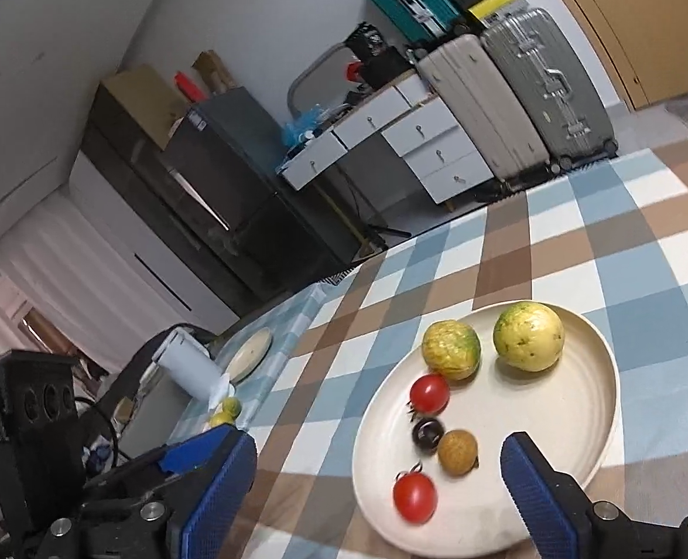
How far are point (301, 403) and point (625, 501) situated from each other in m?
0.377

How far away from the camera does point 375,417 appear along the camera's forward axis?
0.279 metres

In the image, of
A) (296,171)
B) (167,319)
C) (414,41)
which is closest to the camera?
(414,41)

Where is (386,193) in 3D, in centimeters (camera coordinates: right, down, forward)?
(27.4, -58.6, 238.1)

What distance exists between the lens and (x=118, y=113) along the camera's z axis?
2.147 meters

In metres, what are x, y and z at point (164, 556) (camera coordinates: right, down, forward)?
(-0.041, 0.056, 0.053)

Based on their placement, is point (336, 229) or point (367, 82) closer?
point (367, 82)

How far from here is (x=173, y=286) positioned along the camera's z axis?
10.590 feet

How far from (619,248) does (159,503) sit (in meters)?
0.357

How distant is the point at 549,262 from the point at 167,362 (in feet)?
3.680

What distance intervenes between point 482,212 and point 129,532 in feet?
1.748

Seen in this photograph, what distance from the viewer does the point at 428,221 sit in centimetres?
197.4

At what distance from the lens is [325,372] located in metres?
0.449

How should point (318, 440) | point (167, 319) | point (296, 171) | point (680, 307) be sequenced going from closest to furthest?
point (680, 307) → point (318, 440) → point (296, 171) → point (167, 319)

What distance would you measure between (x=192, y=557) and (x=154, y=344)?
7.270ft

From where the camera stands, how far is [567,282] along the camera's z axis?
0.274 m

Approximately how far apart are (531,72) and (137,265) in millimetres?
3530

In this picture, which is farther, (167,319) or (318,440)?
(167,319)

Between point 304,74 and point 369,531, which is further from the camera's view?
point 304,74

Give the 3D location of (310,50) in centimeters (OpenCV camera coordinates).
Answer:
(-24.5, -145.9, 193.3)

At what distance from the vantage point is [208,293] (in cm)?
311.5

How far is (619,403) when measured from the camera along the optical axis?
0.448 feet

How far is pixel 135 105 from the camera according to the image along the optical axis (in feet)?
7.027
